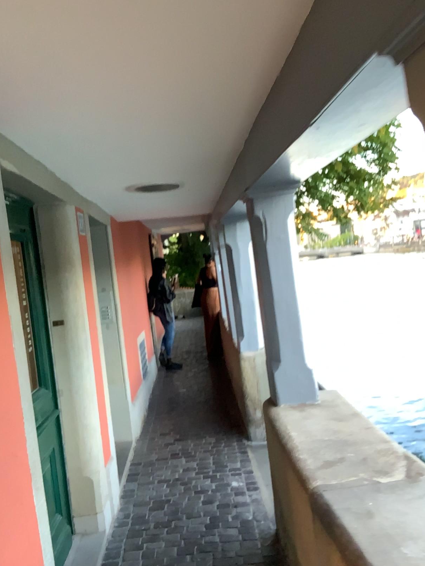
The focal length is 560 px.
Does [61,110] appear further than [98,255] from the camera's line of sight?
No

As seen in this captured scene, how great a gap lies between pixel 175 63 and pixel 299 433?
1604 millimetres

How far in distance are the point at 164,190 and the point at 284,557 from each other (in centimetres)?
233

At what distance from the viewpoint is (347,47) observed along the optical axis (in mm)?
1158

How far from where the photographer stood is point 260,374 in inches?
183

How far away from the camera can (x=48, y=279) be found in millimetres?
3186

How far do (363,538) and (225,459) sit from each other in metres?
2.94

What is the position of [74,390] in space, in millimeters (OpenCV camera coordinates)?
(-792, 621, 3227)

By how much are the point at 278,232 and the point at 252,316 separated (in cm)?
178

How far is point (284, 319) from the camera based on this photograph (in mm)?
2916

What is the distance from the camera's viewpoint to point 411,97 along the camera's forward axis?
97 centimetres

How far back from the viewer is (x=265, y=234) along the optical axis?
2923mm

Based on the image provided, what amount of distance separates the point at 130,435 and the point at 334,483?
326 centimetres

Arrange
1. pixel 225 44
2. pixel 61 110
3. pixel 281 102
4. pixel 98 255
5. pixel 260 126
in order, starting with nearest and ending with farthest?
pixel 225 44 < pixel 281 102 < pixel 61 110 < pixel 260 126 < pixel 98 255

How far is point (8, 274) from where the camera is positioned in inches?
78.0

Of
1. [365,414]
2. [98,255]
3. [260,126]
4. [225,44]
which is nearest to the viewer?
[225,44]

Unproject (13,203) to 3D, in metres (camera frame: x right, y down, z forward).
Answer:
(-0.81, -0.33, 2.30)

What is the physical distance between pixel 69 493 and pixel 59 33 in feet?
8.54

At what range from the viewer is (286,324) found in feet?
9.57

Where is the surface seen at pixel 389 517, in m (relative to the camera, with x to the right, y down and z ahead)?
(0.49, 0.65, 1.57)

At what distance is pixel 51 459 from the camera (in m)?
2.75

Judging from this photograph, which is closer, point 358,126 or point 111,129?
point 358,126

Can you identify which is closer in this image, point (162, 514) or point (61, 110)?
point (61, 110)
